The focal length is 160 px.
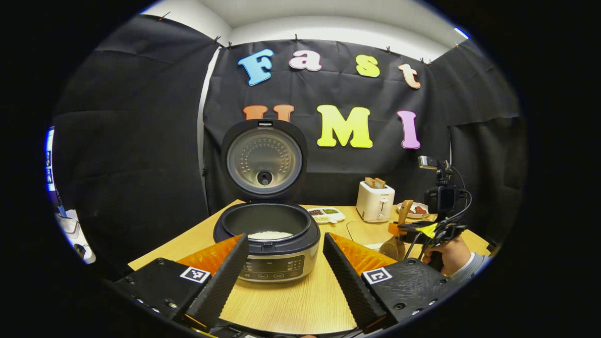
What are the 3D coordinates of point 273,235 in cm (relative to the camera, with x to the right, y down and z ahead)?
(-6.1, 17.6, 34.4)

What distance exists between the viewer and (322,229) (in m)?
0.532

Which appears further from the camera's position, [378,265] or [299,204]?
[299,204]

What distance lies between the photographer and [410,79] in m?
0.792

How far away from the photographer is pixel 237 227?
0.311m

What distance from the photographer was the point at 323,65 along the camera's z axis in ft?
2.719

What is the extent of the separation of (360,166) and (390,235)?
0.511 meters

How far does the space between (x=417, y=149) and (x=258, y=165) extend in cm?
94.9

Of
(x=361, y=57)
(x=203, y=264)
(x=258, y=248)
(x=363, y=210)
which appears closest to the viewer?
(x=203, y=264)

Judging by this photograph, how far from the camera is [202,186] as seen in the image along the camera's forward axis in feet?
2.908

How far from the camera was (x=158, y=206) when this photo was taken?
57.0cm

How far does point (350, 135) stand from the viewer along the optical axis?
2.872ft

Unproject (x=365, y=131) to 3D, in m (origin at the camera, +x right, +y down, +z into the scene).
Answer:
(0.380, -0.248, 0.870)

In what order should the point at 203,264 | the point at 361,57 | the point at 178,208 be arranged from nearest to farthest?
the point at 203,264, the point at 178,208, the point at 361,57

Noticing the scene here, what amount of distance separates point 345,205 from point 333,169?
249 millimetres

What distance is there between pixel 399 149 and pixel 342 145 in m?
0.369

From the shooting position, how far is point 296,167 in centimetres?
40.4

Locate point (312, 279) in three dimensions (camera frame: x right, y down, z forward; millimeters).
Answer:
(29, 267, 268)

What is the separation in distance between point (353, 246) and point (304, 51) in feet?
3.932

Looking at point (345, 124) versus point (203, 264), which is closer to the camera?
point (203, 264)

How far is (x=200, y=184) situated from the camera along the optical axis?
2.830 ft

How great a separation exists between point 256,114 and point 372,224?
0.862m

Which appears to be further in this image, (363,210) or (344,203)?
(344,203)
